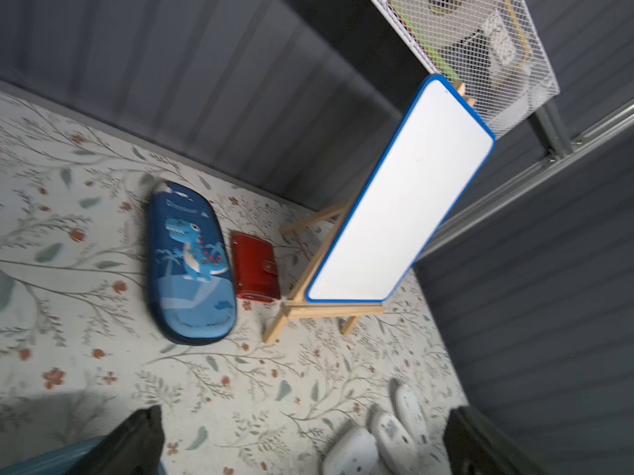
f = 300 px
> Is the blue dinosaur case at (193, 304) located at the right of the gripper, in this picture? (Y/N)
N
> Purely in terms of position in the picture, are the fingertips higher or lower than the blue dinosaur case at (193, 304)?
lower
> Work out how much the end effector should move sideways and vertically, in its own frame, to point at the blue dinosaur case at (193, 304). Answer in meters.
0.128 to the left and 0.132 down
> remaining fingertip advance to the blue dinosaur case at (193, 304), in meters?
0.238
